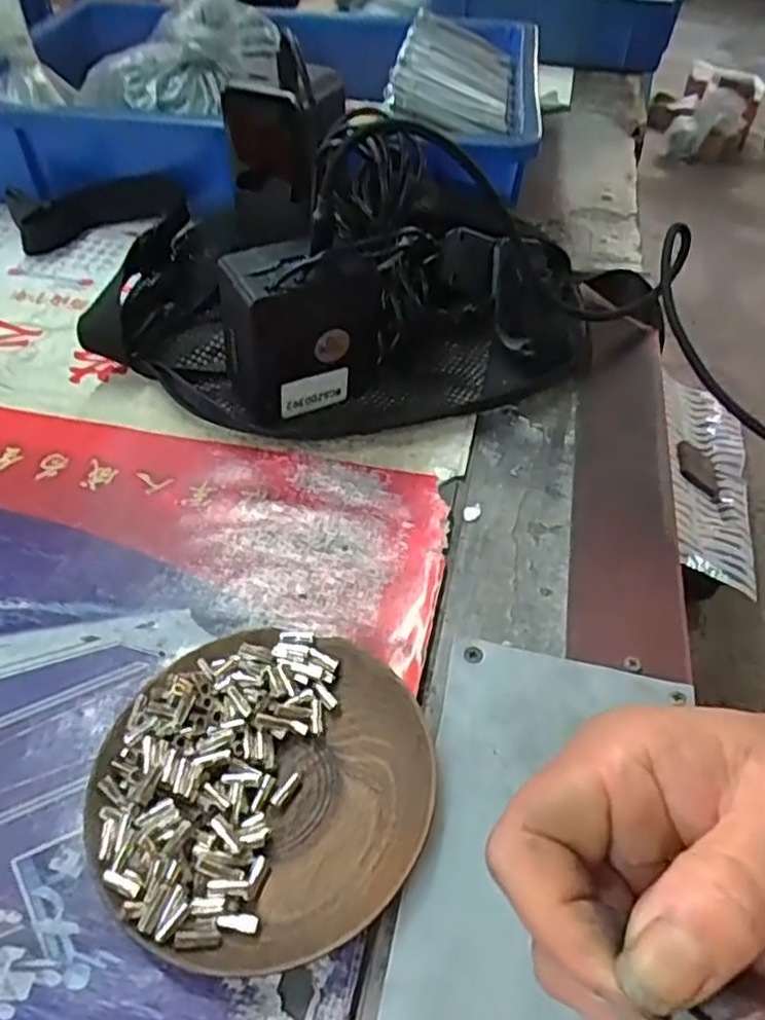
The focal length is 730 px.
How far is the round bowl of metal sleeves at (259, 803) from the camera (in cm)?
25.9
